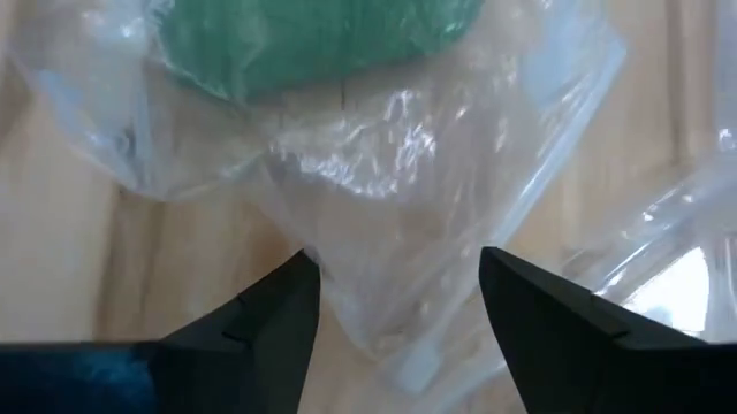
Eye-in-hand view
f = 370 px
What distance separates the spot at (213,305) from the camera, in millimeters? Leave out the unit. 119
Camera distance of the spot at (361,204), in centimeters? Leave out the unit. 13.8
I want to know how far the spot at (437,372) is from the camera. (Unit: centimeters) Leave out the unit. 14.0
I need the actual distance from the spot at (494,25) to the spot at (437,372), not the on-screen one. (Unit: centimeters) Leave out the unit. 15.0
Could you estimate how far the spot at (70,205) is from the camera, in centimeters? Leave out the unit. 11.0
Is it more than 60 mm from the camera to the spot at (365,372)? yes
